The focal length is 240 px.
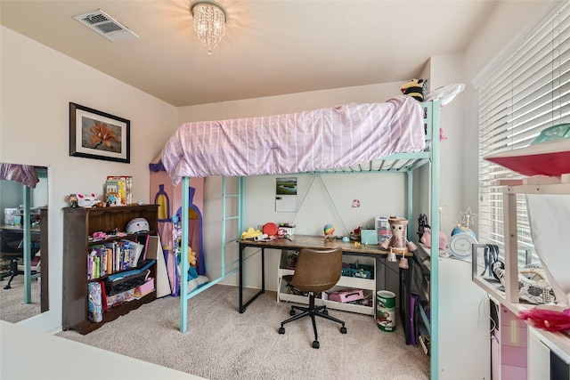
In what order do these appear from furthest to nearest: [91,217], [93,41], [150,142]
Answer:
[150,142]
[91,217]
[93,41]

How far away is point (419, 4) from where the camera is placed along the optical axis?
5.23ft

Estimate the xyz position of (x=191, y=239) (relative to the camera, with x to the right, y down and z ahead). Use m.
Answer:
(-1.34, 0.72, 3.41)

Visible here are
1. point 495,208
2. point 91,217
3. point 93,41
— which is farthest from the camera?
point 91,217

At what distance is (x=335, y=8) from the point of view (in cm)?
164

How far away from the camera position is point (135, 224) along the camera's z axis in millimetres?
2738

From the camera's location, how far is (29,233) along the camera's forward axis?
2100mm

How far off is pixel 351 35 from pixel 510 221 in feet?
5.87

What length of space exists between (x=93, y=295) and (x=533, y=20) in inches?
148

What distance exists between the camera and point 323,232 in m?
2.97

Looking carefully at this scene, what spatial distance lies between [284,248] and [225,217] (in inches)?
42.8

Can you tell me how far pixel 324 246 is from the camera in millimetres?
2408

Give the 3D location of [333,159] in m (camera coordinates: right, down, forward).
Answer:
(0.36, -0.23, 1.76)

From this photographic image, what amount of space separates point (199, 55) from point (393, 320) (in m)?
3.11

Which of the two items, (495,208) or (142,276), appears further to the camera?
(142,276)

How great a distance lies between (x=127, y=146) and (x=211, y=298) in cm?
213

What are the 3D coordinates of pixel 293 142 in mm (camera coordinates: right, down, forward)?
(66, -369, 1851)

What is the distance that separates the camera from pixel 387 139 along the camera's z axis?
1.69m

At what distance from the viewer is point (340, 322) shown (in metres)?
2.22

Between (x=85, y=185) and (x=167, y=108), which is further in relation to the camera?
(x=167, y=108)

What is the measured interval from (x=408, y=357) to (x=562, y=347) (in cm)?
166

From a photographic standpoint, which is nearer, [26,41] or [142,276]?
[26,41]

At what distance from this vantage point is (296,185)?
309 centimetres
